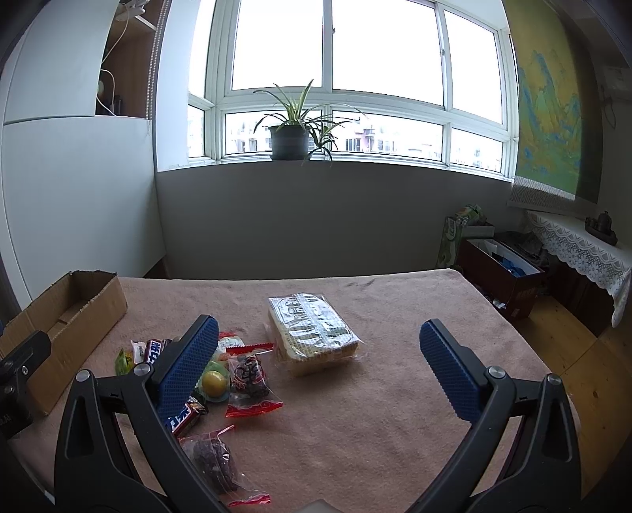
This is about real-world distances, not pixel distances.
<question>dist point (158, 313) to point (242, 407)?</question>
<answer>Approximately 0.224 m.</answer>
<question>Roughly how far is point (178, 219) from point (486, 309) in the actual scene?</question>
<answer>I'd say 0.932 m.</answer>
<question>When you look at this photo, can you tell me which of the two, point (479, 351) or point (242, 407), is positioned farther away from the camera that took it?</question>
<answer>Point (479, 351) is the more distant one.</answer>
<question>what depth is point (178, 219) at</question>
<answer>The depth is 0.783 m.</answer>
<question>What's the camera depth reading for point (486, 309)?</question>
<answer>That's 0.317 m.</answer>
<question>Could you tell me how far apart point (479, 351) and point (232, 314) really are?</question>
<answer>They're about 0.345 m apart.</answer>
